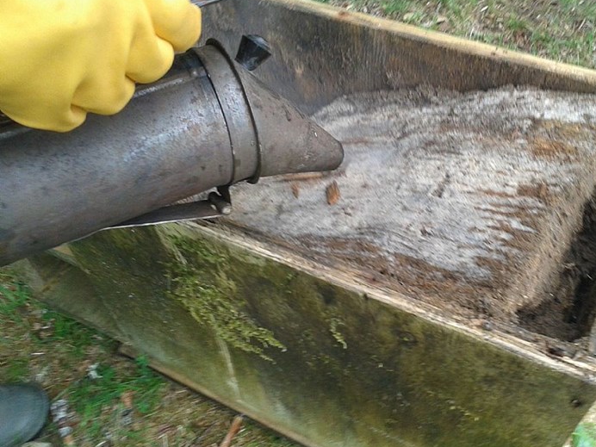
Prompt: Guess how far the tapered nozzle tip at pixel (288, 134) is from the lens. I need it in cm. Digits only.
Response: 55.8

